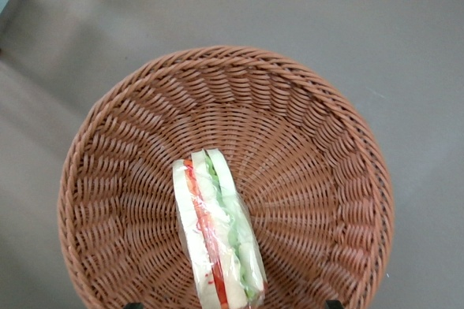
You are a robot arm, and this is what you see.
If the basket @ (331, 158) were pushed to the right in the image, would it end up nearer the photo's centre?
no
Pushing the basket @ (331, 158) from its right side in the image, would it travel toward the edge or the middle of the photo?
the middle
